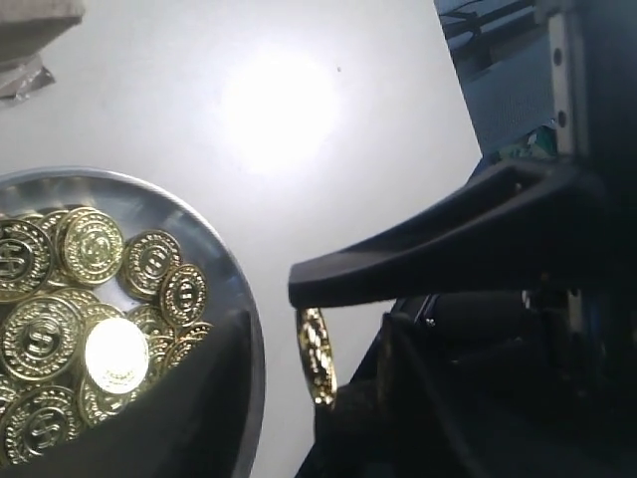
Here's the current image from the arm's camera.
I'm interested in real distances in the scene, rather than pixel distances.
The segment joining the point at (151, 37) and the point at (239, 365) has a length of 10 inches.
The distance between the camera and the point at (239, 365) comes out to 4 inches.
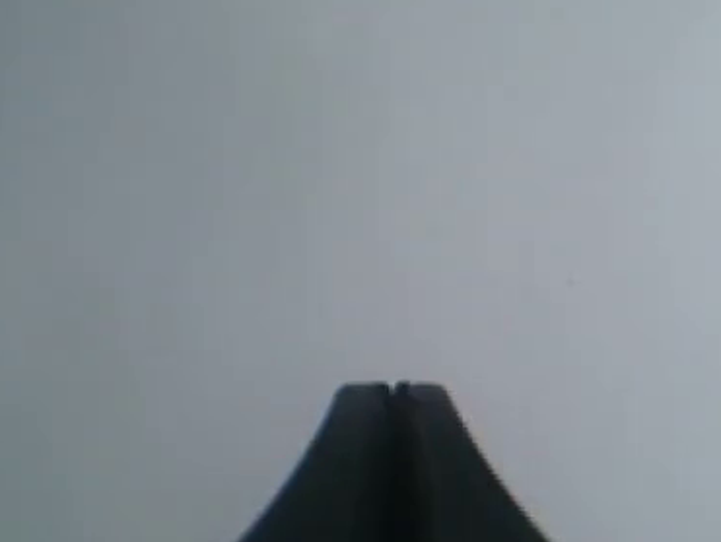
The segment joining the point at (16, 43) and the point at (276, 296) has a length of 9 inches.
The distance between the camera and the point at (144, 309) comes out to 26 inches.
